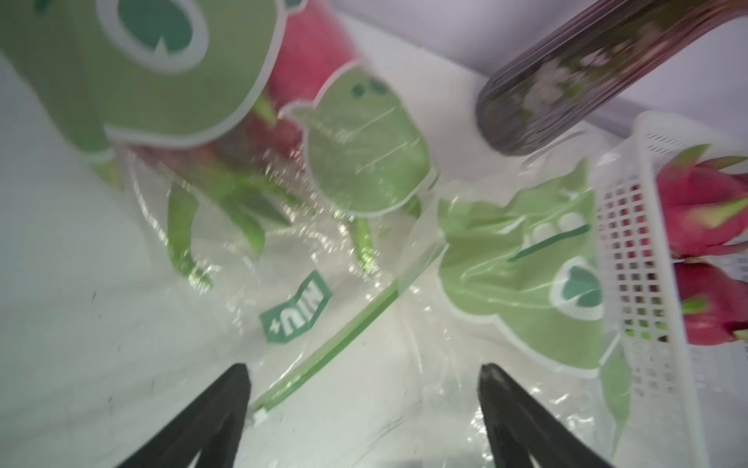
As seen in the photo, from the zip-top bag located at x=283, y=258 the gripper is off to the right.
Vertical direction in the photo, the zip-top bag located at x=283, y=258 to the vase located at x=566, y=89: up.
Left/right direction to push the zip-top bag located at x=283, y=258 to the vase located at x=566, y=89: right.
